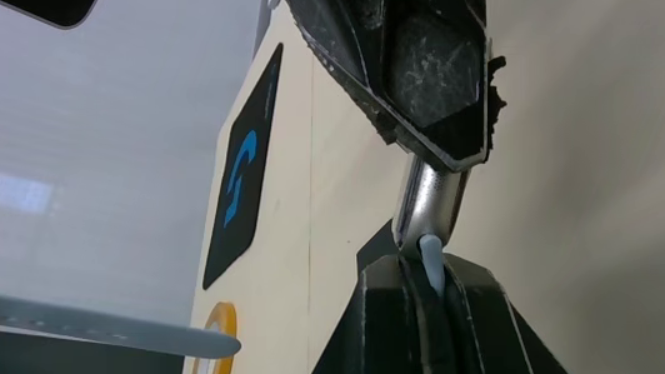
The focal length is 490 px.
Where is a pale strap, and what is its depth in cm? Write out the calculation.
Pixel: (433, 263)
Edge pixels: (428, 234), (440, 295)
Size in pixels = sqrt((440 - 428)^2 + (295 - 234)^2) = 62 px
Physical size: about 1.0 cm
Distance = focal length * physical size / size in pixels = 490 * 1.0 / 62 = 7.9 cm
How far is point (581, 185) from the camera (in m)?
0.137
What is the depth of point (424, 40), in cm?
6.6
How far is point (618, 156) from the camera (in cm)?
12.9
